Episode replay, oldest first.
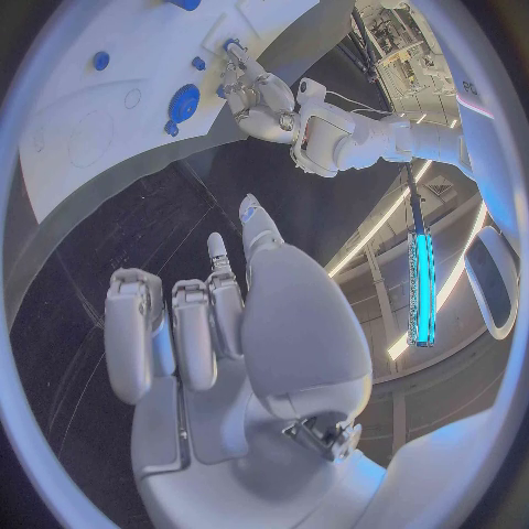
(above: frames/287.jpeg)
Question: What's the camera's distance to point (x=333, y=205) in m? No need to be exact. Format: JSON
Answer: {"result_m": 1.16}

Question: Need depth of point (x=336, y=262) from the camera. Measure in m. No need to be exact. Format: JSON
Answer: {"result_m": 2.59}

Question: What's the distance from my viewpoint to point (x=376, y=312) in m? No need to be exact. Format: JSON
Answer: {"result_m": 2.22}

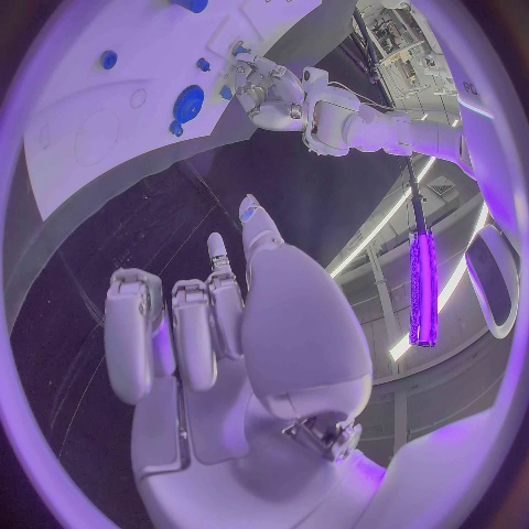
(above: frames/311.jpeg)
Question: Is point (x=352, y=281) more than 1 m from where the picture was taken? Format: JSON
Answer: {"result": true}

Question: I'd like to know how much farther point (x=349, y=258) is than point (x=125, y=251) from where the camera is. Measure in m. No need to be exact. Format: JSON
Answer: {"result_m": 1.90}

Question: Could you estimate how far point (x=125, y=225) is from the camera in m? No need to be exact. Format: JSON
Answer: {"result_m": 0.56}

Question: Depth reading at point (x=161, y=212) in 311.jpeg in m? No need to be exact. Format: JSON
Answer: {"result_m": 0.73}

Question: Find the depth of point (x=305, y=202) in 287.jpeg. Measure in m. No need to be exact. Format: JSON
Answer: {"result_m": 1.15}

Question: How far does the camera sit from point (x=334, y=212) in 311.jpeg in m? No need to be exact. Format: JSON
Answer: {"result_m": 1.19}

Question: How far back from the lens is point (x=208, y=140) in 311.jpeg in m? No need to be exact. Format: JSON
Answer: {"result_m": 0.38}

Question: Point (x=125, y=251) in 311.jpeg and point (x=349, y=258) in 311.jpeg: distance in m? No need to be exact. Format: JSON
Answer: {"result_m": 2.98}

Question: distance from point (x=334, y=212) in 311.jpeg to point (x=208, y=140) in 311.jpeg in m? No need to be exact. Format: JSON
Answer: {"result_m": 1.15}

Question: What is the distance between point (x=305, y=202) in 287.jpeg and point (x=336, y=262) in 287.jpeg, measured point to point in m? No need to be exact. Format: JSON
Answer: {"result_m": 1.84}

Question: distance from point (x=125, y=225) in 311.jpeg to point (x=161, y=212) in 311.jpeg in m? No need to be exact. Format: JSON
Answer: {"result_m": 0.21}

